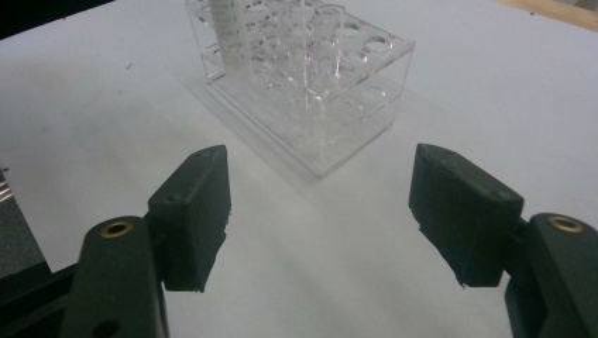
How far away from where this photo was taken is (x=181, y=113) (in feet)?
0.861

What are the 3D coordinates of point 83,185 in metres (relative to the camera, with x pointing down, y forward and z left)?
(0.011, 0.220, 0.155)

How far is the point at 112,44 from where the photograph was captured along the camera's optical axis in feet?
1.086

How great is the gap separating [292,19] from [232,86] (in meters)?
0.087

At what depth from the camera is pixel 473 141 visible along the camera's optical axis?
23.3 centimetres

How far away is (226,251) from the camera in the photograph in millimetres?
187

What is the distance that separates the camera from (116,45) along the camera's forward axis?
33.0 centimetres

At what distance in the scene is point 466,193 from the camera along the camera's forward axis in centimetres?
7.7

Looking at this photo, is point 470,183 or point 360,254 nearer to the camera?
point 470,183

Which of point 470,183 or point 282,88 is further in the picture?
point 282,88

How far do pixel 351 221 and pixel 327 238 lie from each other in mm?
19

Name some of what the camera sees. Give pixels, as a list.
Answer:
- clear rack (310,78)

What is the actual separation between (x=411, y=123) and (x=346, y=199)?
9.2 cm

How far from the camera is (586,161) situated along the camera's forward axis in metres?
0.218

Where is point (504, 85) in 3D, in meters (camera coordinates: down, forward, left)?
(-0.076, 0.271, -0.184)

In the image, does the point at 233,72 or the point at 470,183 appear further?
the point at 233,72

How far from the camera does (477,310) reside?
6.40 inches

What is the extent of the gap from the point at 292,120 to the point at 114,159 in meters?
0.142
